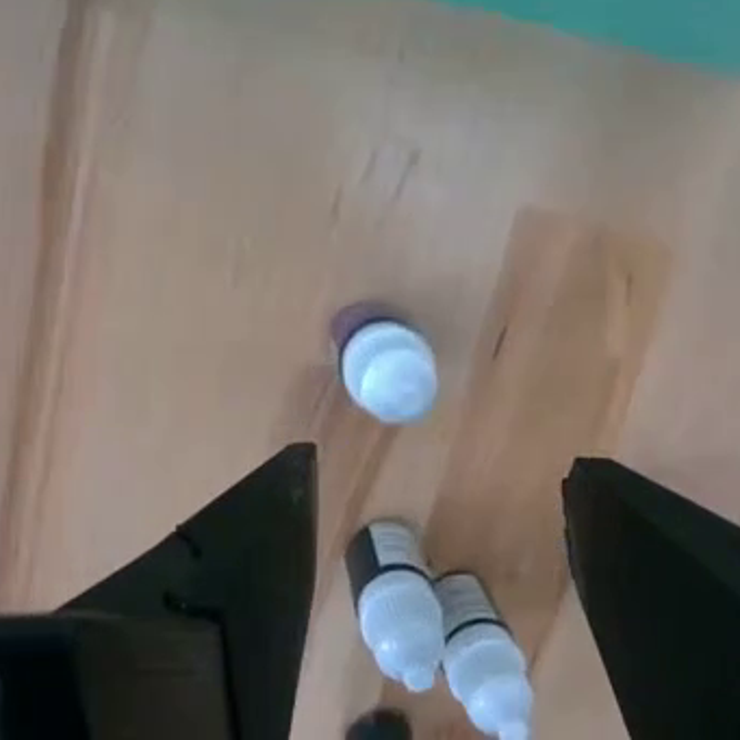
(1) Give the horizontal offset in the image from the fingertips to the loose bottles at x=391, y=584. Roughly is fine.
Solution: left: 1 cm
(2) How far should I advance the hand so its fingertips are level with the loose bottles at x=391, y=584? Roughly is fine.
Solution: 3 cm
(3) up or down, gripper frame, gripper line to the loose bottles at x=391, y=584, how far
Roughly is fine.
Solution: down: 4 cm
